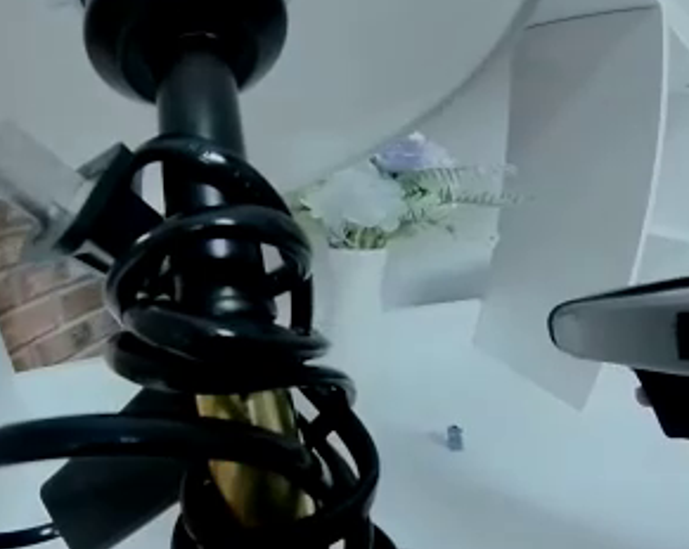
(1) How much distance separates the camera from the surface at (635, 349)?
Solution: It's about 13.5 centimetres away.
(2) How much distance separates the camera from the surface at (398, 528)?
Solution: It's about 24.7 centimetres away.
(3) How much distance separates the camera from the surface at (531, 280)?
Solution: It's about 50.3 centimetres away.
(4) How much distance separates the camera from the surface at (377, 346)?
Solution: It's about 35.1 centimetres away.
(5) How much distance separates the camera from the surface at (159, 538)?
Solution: It's about 21.4 centimetres away.
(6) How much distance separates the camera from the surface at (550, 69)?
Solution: It's about 44.1 centimetres away.
